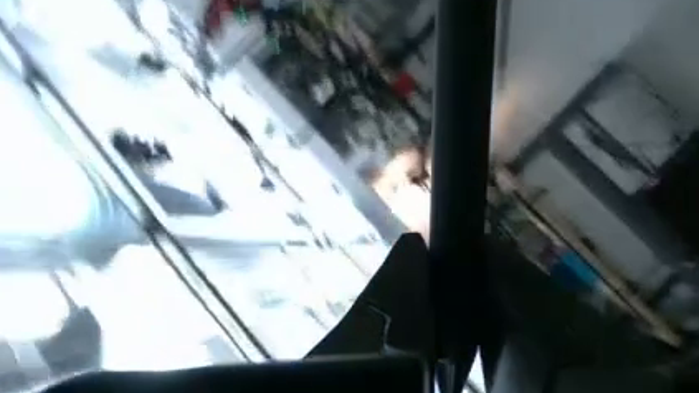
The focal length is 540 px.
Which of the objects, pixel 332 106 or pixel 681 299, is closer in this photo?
pixel 681 299

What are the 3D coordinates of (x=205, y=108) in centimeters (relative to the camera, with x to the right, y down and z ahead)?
(-102.2, -64.3, 400.4)

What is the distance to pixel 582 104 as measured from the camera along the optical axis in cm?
253.4

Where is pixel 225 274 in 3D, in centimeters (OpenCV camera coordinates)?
(-69.7, 44.6, 321.5)

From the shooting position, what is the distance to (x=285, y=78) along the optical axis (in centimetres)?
370.6

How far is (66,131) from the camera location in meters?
3.232

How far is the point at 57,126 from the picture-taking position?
10.561 ft

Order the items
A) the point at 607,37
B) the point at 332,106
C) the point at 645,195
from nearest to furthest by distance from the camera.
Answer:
the point at 607,37, the point at 645,195, the point at 332,106

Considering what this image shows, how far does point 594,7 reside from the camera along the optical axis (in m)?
2.169

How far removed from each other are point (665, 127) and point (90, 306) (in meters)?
2.831

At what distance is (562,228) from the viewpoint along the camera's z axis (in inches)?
111.71

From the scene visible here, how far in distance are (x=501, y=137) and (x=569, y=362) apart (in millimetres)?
3017

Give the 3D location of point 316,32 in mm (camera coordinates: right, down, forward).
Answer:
(-212, -1090, 3555)

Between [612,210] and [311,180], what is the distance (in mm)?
2012

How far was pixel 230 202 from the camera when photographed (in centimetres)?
361.8

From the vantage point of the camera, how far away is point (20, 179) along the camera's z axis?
285.2 cm

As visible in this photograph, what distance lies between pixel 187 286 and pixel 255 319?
0.411 meters

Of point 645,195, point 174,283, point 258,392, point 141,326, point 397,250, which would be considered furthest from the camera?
point 174,283

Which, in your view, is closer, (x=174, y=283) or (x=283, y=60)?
(x=174, y=283)

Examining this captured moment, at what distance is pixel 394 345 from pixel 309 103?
3.696 metres

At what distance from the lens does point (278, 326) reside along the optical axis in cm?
320.1

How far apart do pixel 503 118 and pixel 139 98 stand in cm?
238.9

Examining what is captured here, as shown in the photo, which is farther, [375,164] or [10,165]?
[375,164]
